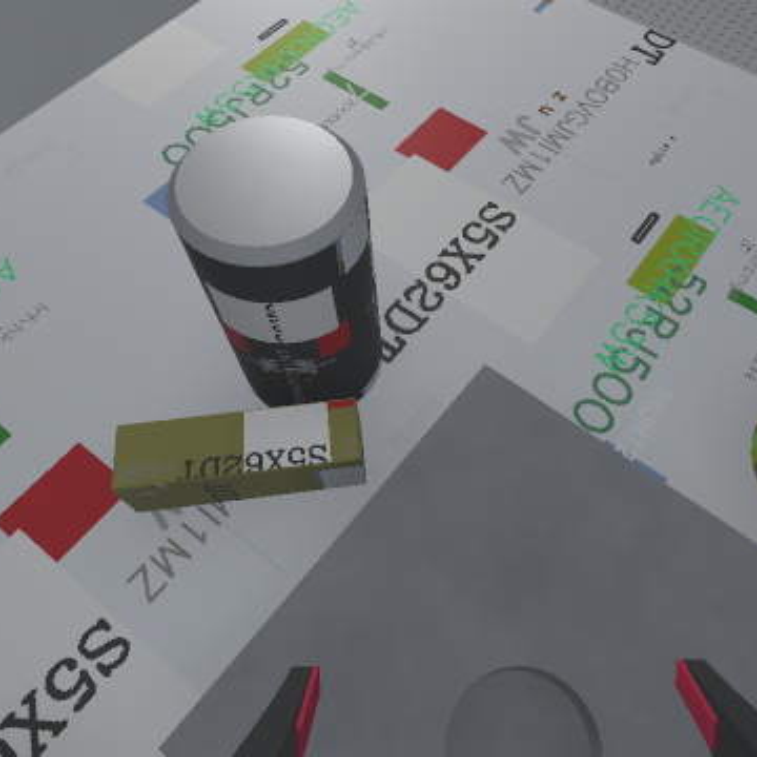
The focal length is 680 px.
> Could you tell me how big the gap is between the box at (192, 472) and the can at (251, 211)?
about 0.2 inches
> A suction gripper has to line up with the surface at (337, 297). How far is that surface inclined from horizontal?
about 90°
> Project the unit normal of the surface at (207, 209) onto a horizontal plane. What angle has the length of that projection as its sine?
about 0°
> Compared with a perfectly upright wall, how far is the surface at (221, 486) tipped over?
about 1°
